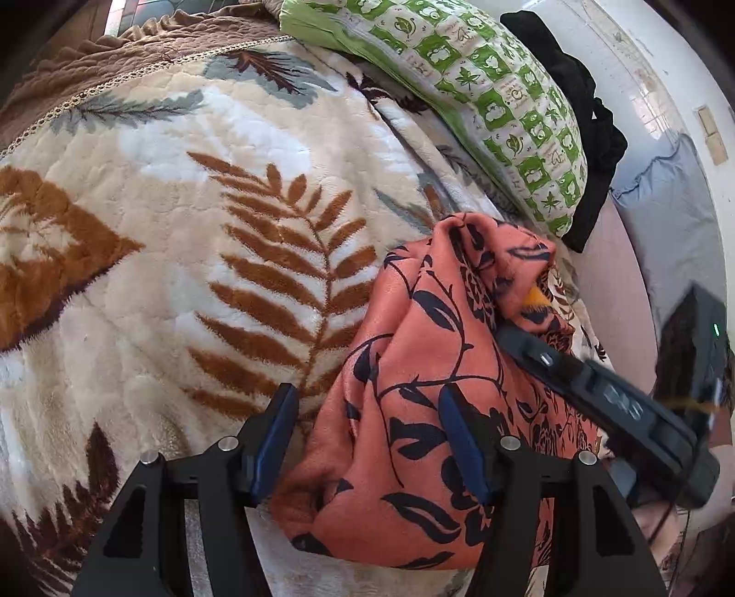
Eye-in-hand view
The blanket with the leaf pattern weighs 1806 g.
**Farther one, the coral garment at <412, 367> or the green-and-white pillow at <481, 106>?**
The green-and-white pillow

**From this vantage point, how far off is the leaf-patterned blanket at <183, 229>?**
110 mm

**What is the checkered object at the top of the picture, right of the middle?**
It is a green-and-white pillow.

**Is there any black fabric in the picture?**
Yes, there is some black fabric near the top right.

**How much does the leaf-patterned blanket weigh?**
1806 g

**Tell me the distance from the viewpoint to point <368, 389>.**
116 mm

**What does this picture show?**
A gripper is over a coral cloth with a dark floral print, lying on a leaf-patterned blanket with a green-and-white pillow and other fabrics nearby.

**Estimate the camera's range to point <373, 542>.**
80 mm

